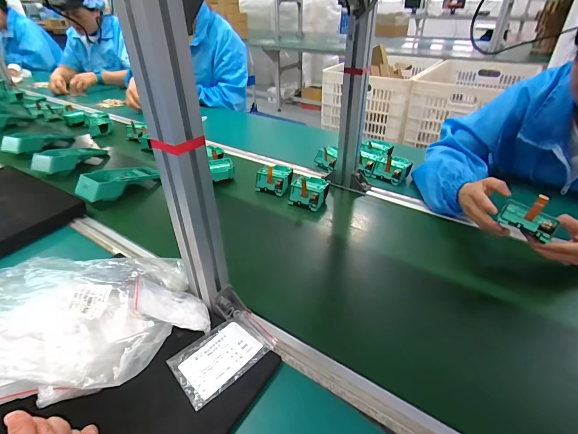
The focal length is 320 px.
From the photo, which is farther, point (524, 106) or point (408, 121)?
point (408, 121)

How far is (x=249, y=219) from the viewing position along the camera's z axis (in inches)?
26.06

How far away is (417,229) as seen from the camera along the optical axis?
25.92 inches

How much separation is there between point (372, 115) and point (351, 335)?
4.126 ft

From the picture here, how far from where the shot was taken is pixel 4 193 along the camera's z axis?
2.334 ft

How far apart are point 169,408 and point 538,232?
55.1 centimetres

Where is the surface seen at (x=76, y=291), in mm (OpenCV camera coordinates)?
(-273, 96, 413)

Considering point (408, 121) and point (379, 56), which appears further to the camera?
point (379, 56)

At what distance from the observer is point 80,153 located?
904 millimetres

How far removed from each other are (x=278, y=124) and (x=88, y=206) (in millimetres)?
1279

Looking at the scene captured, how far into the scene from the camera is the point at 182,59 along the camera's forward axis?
0.30m

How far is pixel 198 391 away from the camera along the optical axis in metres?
0.36

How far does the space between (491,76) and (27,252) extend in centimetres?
208.6

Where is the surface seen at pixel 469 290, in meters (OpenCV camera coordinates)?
(0.287, 0.117, 0.510)

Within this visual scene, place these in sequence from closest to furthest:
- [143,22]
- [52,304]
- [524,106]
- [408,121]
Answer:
[143,22] → [52,304] → [524,106] → [408,121]

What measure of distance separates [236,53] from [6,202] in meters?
0.97

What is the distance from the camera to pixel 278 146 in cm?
188.5

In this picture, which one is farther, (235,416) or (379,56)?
(379,56)

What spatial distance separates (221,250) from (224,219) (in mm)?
226

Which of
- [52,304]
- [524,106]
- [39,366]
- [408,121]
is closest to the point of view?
[39,366]

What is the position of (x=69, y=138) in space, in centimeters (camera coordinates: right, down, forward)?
(-74.3, -26.7, 108.7)

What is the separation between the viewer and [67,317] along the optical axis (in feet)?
1.27

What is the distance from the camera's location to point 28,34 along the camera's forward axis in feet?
6.65
